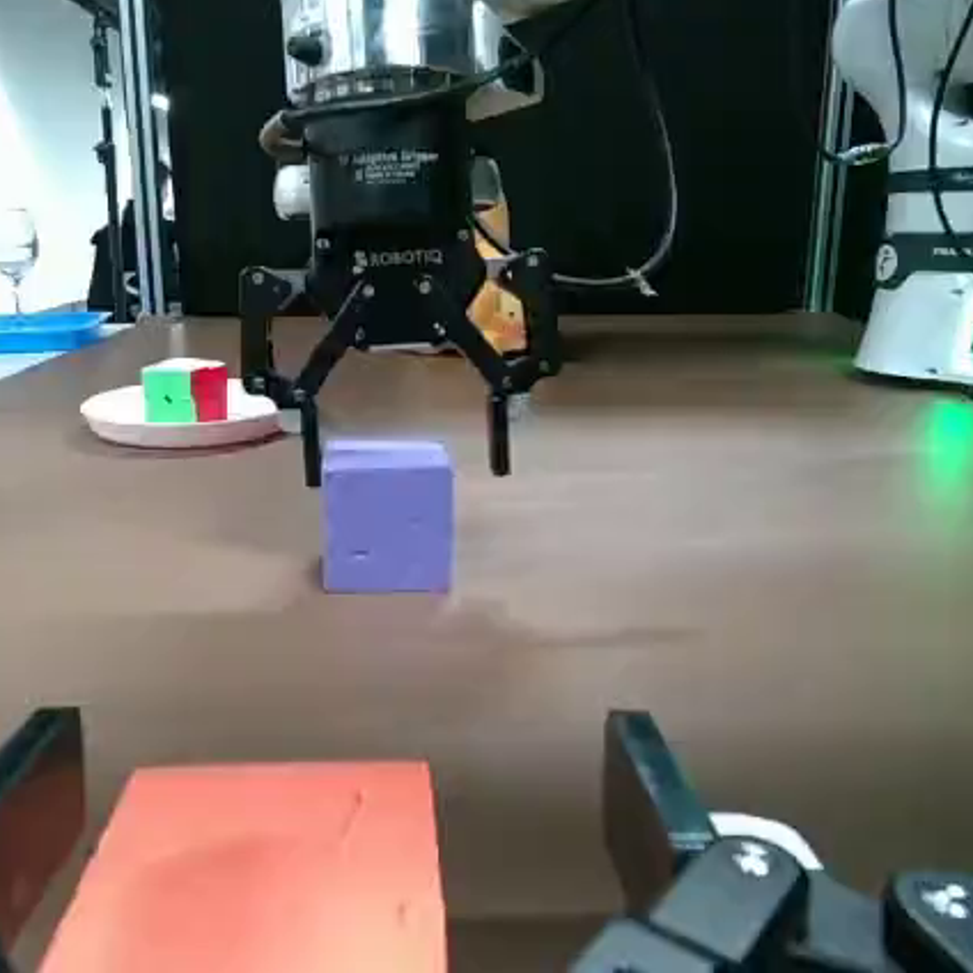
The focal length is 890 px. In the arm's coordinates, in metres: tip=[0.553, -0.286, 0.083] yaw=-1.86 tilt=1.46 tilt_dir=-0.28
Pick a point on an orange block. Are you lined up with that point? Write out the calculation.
Orange block: at (258, 861)
Going straight down, the gripper lands at: (355, 842)
Offset right in the picture ≈ -0.016 m
Offset up in the picture ≈ -0.005 m
Picture right, in the arm's axes = (cos(yaw), sin(yaw)) = (cos(-1.86), sin(-1.86)) = (-0.285, -0.958)
Picture up, in the arm's axes = (-sin(yaw), cos(yaw)) = (0.958, -0.285)
Move = offset right × picture right + offset up × picture up = -0.016 × (-0.285, -0.958) + (-0.005) × (0.958, -0.285) = (0.000, 0.017) m
Target = tip + move = (0.553, -0.286) + (0.000, 0.017) = (0.553, -0.269) m
Distance to move = √(0.000² + 0.017²) = 0.017 m
Lined up (within 0.02 m)? 0.017 < 0.02, so yes
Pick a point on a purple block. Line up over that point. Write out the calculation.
Purple block: at (388, 519)
Going straight down, the gripper lands at: (355, 842)
Offset right in the picture ≈ -0.001 m
Offset up in the picture ≈ 0.250 m
Picture right, in the arm's axes = (cos(yaw), sin(yaw)) = (cos(-1.86), sin(-1.86)) = (-0.285, -0.958)
Picture up, in the arm's axes = (-sin(yaw), cos(yaw)) = (0.958, -0.285)
Move = offset right × picture right + offset up × picture up = -0.001 × (-0.285, -0.958) + 0.250 × (0.958, -0.285) = (0.240, -0.070) m
Target = tip + move = (0.553, -0.286) + (0.240, -0.070) = (0.793, -0.356) m
Distance to move = √(0.240² + (-0.070)²) = 0.250 m
Lined up before the move (within 0.02 m)? 0.250 ≥ 0.02, so no
